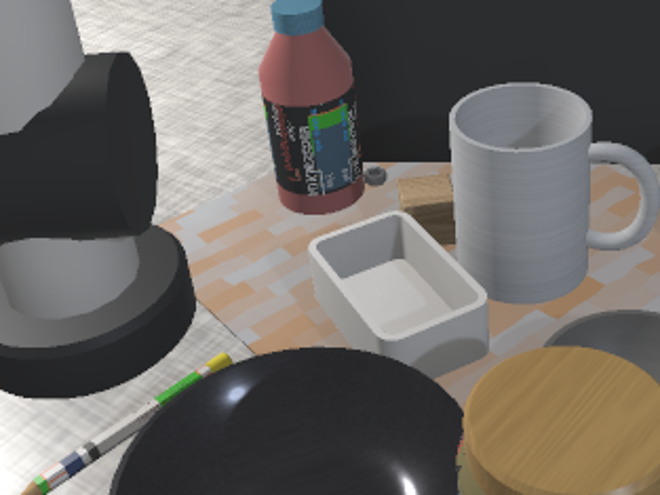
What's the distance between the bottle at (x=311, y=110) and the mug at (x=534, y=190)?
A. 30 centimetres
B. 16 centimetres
B
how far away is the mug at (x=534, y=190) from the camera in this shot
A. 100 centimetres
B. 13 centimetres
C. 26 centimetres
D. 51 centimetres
D
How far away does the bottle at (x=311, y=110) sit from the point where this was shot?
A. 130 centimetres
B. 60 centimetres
B
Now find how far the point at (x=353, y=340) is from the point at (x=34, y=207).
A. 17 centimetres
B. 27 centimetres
A
